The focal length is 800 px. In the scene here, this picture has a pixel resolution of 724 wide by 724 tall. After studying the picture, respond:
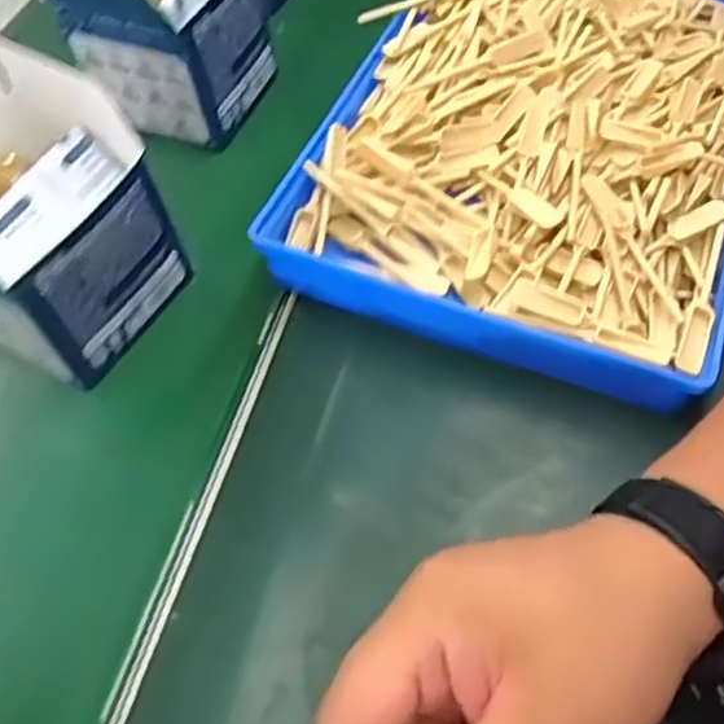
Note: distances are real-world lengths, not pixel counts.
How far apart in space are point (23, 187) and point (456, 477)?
0.227 meters

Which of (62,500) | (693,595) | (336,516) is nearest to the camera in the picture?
(693,595)

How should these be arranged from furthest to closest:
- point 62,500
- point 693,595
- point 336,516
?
point 62,500, point 336,516, point 693,595

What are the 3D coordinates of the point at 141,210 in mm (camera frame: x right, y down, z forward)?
(-99, -72, 387)

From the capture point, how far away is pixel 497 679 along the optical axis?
0.814 feet

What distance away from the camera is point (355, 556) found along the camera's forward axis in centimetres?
36.6

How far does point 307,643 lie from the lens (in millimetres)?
355

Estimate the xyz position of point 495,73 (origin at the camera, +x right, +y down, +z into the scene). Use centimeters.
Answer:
(7.6, -16.7, 44.0)

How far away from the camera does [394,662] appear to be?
0.253 m

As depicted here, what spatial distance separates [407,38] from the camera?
459 mm

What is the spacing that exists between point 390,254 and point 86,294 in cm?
14.1

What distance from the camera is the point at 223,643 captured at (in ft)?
1.170

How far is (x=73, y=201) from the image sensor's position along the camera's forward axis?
37.6 centimetres

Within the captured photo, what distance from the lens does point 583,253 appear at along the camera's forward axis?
0.385m

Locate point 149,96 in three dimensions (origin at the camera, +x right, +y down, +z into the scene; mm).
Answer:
(-120, -154, 470)

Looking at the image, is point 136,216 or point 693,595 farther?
point 136,216

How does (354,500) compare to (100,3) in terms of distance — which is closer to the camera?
(354,500)

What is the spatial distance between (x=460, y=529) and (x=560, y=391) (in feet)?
0.264

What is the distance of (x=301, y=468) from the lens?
0.383 metres

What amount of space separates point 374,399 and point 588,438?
0.337ft

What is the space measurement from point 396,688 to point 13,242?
238mm

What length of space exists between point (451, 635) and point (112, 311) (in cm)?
23.4

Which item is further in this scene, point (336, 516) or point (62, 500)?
point (62, 500)
